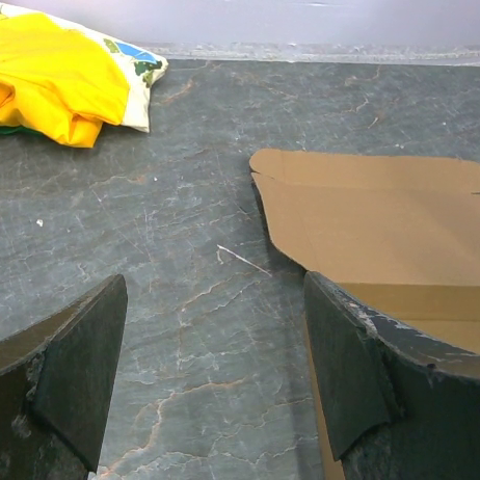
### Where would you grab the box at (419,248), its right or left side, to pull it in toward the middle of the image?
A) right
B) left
B) left

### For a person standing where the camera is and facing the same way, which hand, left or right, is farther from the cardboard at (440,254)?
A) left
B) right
A) left

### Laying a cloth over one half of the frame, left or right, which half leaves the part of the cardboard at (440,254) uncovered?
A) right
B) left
B) left

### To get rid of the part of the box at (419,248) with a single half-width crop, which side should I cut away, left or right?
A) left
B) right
B) right

